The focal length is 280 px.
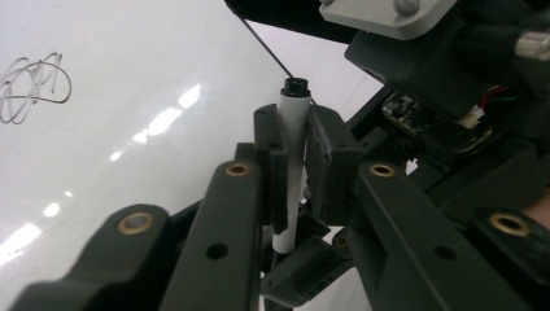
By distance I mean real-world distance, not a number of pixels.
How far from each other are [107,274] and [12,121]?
16.4 centimetres

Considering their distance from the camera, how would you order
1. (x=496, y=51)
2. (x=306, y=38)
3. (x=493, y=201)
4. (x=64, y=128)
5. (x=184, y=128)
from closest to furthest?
(x=496, y=51) < (x=493, y=201) < (x=64, y=128) < (x=184, y=128) < (x=306, y=38)

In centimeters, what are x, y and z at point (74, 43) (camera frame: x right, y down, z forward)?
(-12.9, -7.2, 18.0)

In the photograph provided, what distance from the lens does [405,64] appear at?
86 mm

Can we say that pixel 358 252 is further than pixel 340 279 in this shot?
No

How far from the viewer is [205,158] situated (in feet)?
0.679

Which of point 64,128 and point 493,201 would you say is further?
point 64,128

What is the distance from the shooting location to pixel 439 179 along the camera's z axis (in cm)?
10.7

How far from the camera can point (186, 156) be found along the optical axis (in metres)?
0.200

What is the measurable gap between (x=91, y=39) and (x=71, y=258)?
0.138 m

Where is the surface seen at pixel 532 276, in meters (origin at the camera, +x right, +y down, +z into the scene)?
(0.045, 0.021, 0.049)

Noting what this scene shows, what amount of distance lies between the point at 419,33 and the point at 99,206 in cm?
18.2

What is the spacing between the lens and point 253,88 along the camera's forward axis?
0.243m

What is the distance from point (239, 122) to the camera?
0.749ft

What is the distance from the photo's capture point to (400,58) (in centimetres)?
8.8

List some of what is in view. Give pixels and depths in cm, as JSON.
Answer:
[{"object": "white marker", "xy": [292, 130], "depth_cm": 11.0}, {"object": "scribble", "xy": [31, 87], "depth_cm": 16.3}]

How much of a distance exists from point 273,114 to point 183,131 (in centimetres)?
11.6

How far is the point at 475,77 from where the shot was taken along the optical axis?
85mm
